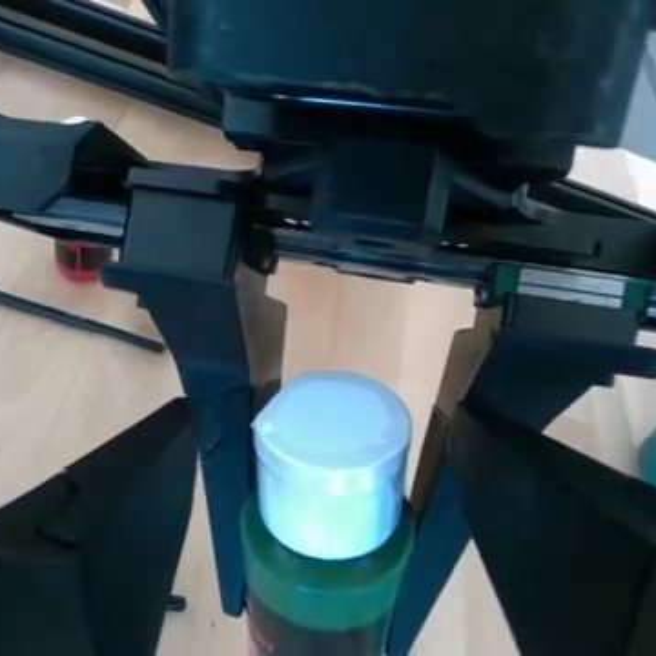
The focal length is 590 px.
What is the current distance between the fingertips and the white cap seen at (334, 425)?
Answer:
11 mm away.
